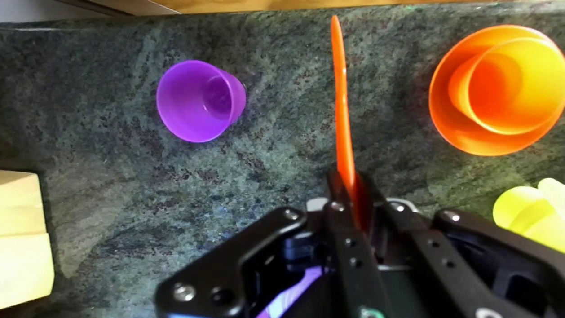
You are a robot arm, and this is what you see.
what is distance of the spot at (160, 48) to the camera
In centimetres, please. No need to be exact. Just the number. 39
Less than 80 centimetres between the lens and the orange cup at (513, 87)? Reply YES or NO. YES
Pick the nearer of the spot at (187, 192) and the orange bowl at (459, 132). orange bowl at (459, 132)
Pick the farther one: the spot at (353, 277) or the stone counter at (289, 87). stone counter at (289, 87)
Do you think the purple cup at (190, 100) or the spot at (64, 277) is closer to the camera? purple cup at (190, 100)
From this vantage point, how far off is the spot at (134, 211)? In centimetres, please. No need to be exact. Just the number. 45
